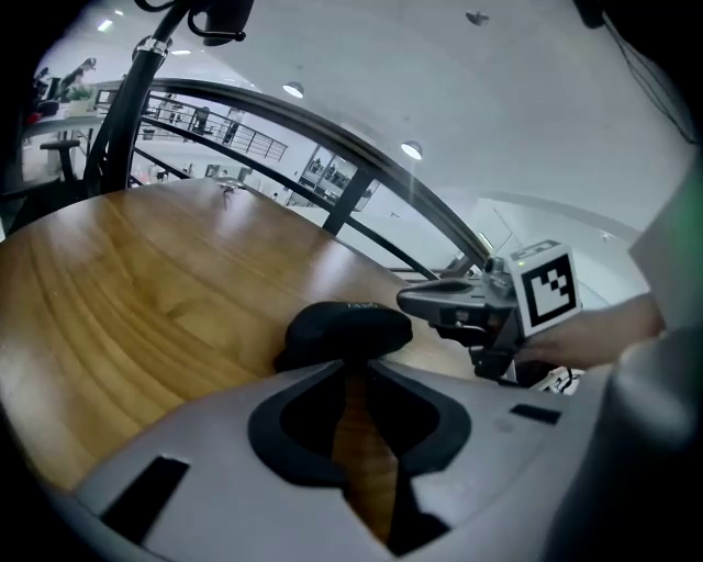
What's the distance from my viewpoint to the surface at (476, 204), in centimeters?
Approx. 260.4 cm
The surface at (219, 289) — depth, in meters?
Approx. 0.144 m
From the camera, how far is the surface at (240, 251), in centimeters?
Approx. 20.3 cm
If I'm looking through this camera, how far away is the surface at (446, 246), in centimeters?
Approx. 221.4 cm
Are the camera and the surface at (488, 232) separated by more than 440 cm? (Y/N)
N
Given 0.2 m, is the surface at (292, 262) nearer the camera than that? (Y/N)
N
